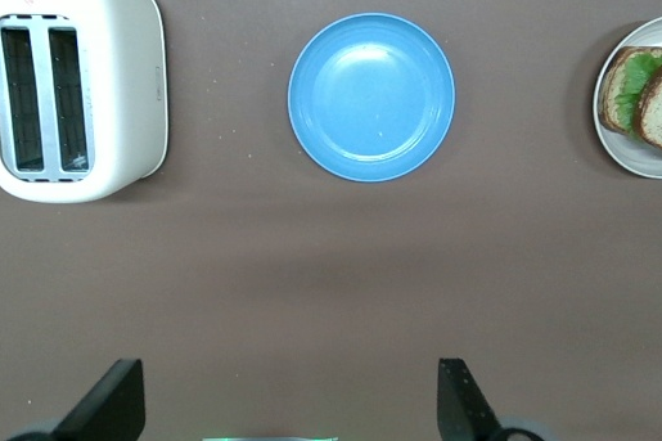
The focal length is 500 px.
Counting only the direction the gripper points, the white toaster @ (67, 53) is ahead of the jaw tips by 0.312 meters.
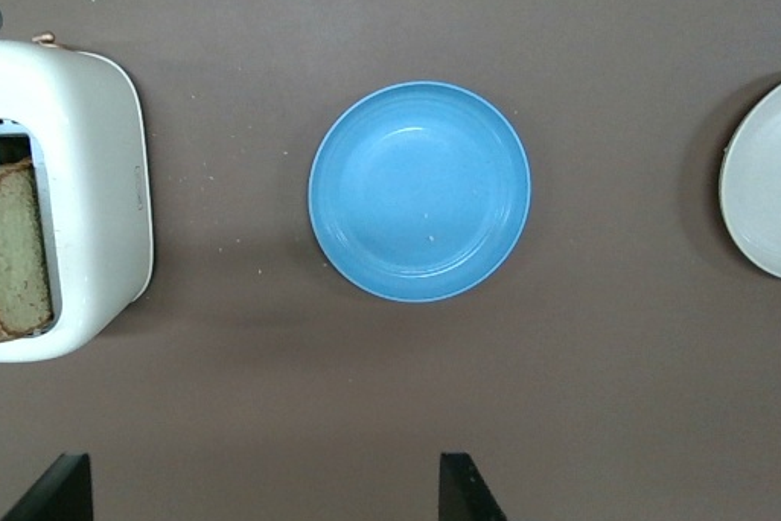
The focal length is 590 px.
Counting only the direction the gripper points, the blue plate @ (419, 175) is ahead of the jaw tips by 0.385 meters.
